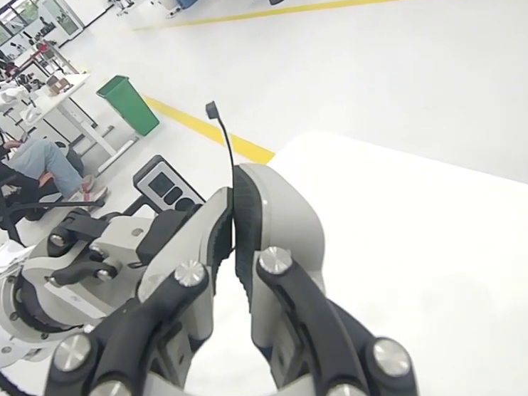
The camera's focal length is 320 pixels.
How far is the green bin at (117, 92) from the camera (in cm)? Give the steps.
Physical size ≈ 49.9 cm
Opposite edges: (108, 82), (154, 128)
Size in the image = √((154 − 108)² + (128 − 82)²) = 65 px
Depth = focal length × physical size / size in the image = 320 × 49.9 / 65 = 245.7 cm
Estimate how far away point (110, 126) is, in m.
3.214
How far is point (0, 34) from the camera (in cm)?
498.3
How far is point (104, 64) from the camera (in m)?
4.980
